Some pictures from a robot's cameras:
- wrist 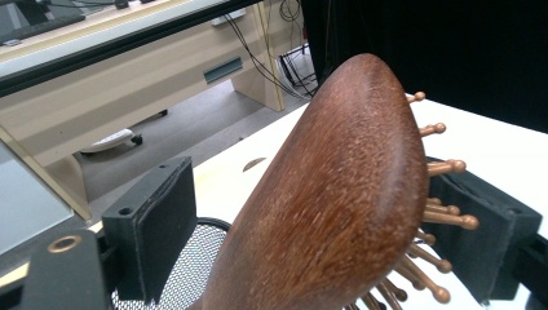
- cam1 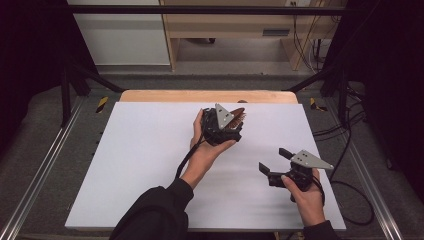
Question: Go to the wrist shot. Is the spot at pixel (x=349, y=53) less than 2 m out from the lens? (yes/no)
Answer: Yes

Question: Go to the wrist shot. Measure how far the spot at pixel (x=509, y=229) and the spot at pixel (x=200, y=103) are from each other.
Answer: 2.09 m

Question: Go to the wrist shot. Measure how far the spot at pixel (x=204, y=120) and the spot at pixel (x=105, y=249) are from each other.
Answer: 1.82 m

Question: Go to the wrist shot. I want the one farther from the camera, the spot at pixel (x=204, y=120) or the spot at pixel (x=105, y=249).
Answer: The spot at pixel (x=204, y=120)

